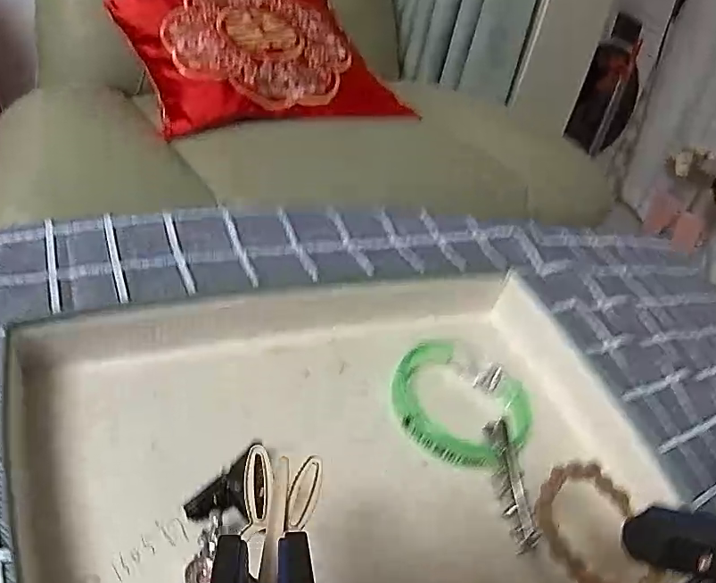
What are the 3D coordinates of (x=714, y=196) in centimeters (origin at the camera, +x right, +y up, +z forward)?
(145.6, 46.0, 189.1)

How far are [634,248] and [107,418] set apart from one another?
534 millimetres

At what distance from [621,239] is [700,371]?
0.19m

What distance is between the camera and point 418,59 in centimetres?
127.3

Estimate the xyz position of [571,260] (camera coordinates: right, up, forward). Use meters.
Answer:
(0.189, 0.034, 0.463)

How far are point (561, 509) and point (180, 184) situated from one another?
1.591ft

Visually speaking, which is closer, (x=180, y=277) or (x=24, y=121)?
(x=180, y=277)

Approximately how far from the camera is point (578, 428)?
0.29 m

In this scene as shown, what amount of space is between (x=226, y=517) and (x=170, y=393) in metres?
0.07

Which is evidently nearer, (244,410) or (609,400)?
(244,410)

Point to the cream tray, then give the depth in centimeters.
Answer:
[99, 370], 23.7 centimeters

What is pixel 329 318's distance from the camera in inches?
11.54

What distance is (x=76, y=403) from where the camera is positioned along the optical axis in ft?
0.72

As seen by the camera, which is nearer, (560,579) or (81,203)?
(560,579)

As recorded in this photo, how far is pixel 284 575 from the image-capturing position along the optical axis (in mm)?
90

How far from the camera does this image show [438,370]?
29.7 centimetres

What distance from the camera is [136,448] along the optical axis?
0.21 meters

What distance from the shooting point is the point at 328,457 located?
232mm

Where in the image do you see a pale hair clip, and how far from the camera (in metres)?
(270, 513), 0.131 metres
